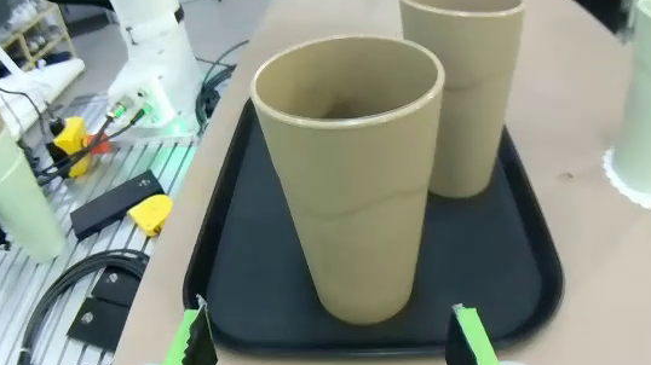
Q1. To pick up the taupe cup at 347,106, how wide is it across? Answer in cm. Tell me briefly.
A1. Maybe 7.2 centimetres.

Q2. Report the depth value at the tray. Answer in cm. Tell me briefly.
A2. Estimated at 29.9 centimetres.

